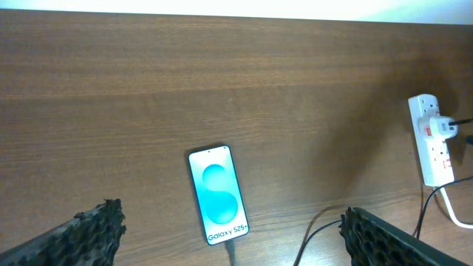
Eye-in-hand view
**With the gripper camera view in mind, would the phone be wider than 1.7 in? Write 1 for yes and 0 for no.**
1

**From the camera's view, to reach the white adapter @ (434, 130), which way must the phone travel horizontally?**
Right

